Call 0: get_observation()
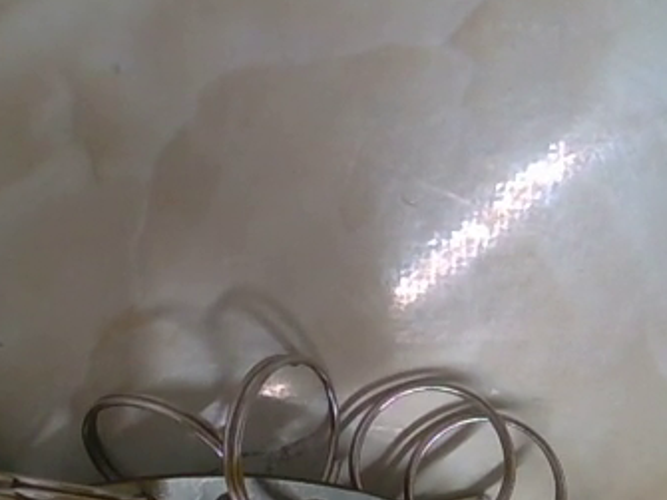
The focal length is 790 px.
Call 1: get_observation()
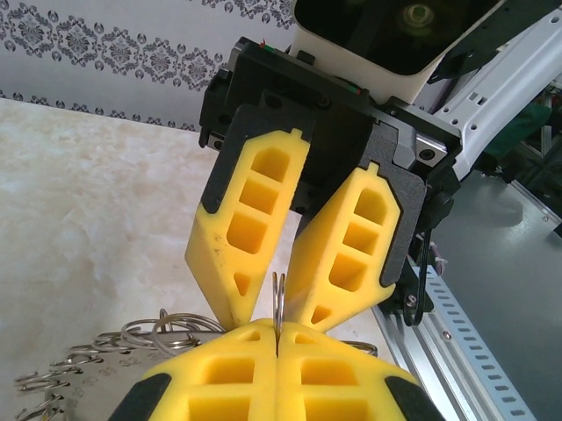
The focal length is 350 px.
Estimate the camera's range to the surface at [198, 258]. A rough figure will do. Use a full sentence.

From the lens, the surface at [198, 258] is about 0.11 meters away.

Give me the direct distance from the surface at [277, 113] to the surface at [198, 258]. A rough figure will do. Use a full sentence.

The surface at [277, 113] and the surface at [198, 258] are 0.05 meters apart.

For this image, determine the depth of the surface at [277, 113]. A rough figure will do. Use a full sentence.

The surface at [277, 113] appears at a camera distance of 0.12 meters.

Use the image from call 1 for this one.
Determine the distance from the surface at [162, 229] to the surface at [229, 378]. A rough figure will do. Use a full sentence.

The 3D distance between the surface at [162, 229] and the surface at [229, 378] comes to 0.32 meters.

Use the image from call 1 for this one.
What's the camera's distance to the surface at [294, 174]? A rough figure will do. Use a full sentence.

From the lens, the surface at [294, 174] is about 0.11 meters away.

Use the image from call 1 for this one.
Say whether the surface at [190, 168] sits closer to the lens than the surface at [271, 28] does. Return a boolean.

True

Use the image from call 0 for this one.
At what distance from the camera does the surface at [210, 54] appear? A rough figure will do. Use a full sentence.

The surface at [210, 54] sits 0.09 meters from the camera.

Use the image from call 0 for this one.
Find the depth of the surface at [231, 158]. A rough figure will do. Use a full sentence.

The camera sees the surface at [231, 158] at a depth of 0.09 meters.

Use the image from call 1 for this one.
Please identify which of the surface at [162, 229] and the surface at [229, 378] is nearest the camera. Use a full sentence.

Out of the surface at [162, 229] and the surface at [229, 378], closest to the camera is the surface at [229, 378].

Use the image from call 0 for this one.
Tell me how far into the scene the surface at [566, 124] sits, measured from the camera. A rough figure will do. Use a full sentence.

The distance between the lens and the surface at [566, 124] is 0.10 meters.

